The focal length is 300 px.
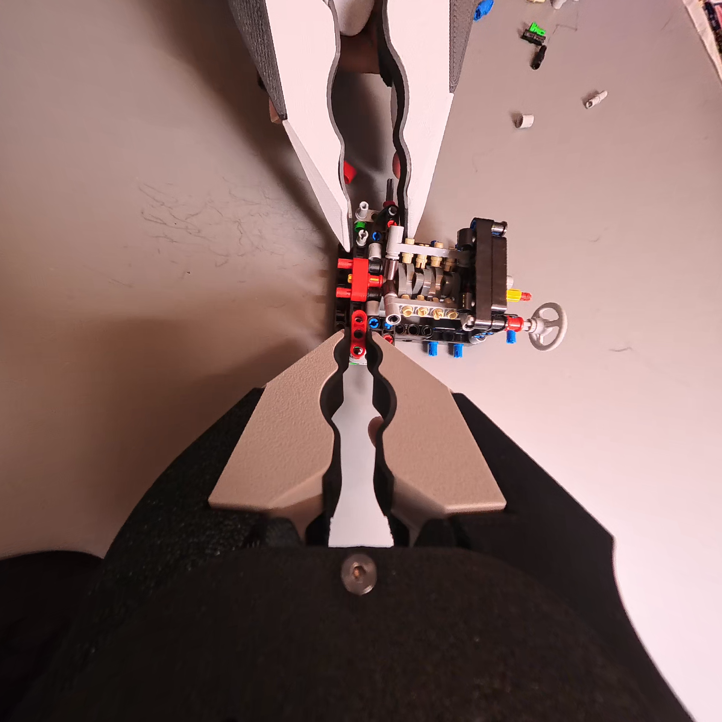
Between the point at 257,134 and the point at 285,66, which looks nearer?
the point at 285,66

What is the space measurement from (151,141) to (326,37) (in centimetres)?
13.1

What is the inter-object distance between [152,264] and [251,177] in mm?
79

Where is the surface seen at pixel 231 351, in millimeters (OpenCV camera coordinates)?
(-74, -6, 174)

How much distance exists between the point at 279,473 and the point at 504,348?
167mm

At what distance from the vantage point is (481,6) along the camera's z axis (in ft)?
0.699

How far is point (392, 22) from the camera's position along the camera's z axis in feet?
0.385

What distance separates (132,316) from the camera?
6.72 inches

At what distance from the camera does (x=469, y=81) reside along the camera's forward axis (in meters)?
0.212

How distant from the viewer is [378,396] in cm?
10.8

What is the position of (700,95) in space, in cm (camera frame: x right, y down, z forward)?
(25.9, -20.3, 23.1)

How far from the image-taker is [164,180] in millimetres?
182

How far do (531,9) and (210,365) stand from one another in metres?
0.342

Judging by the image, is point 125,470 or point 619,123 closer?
point 125,470

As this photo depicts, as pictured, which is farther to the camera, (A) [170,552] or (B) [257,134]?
(B) [257,134]

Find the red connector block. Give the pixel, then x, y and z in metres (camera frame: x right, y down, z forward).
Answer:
(359, 281), at (-0.001, -0.041, 0.157)

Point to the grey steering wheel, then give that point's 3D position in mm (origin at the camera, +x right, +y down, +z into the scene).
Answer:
(547, 325), at (97, -19, 157)

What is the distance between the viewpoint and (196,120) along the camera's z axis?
0.617ft

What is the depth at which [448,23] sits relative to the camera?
11.9 centimetres

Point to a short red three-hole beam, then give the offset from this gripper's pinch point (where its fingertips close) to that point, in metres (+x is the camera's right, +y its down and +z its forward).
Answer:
(358, 331), offset (-0.001, 0.000, -0.009)
